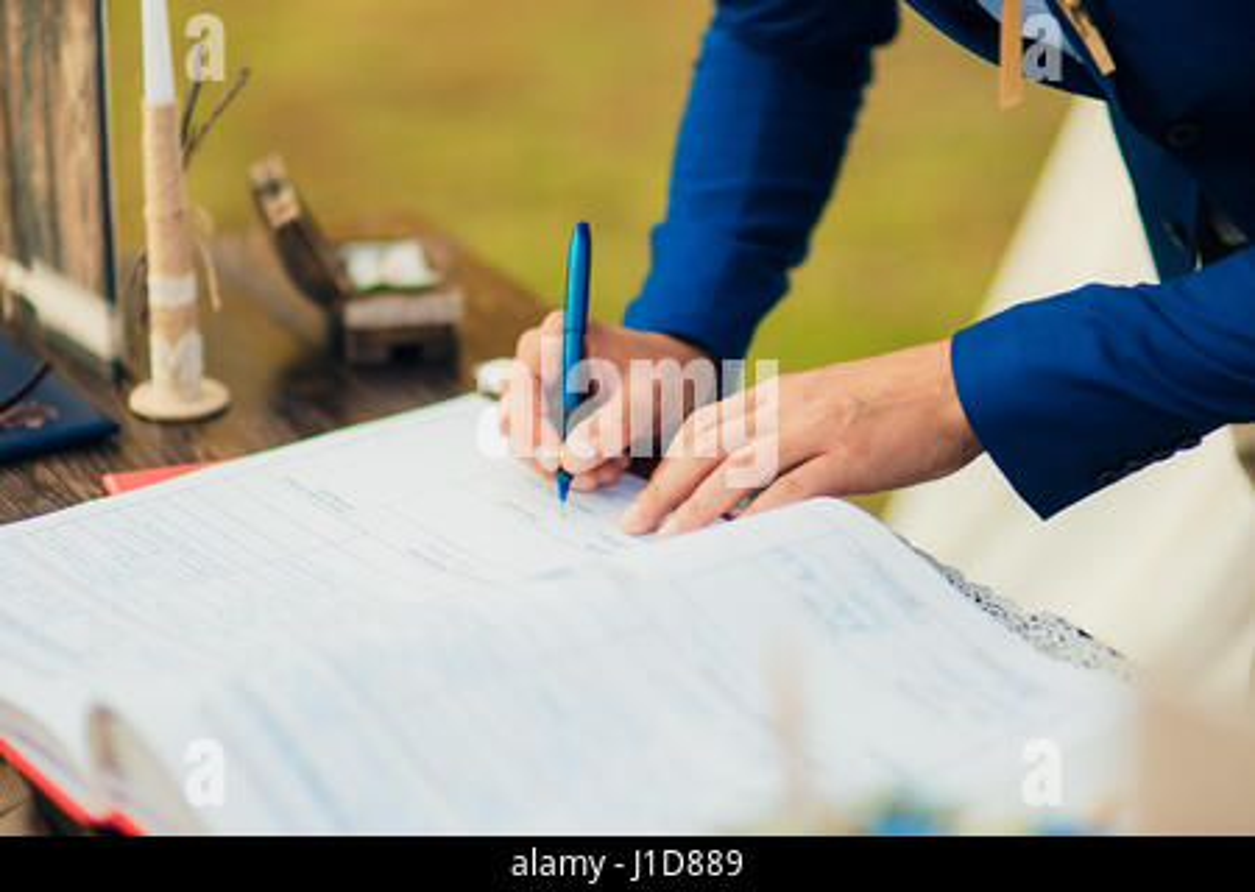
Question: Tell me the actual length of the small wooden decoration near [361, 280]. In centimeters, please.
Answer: It measures roughly 13.9 cm.

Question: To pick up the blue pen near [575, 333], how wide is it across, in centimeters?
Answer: Somewhere near 0.9 cm.

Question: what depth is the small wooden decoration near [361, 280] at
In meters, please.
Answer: I'd say 1.206 m.

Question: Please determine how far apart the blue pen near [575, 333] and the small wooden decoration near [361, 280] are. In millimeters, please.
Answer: 230 mm

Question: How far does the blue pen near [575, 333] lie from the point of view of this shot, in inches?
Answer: The depth is 39.9 in.

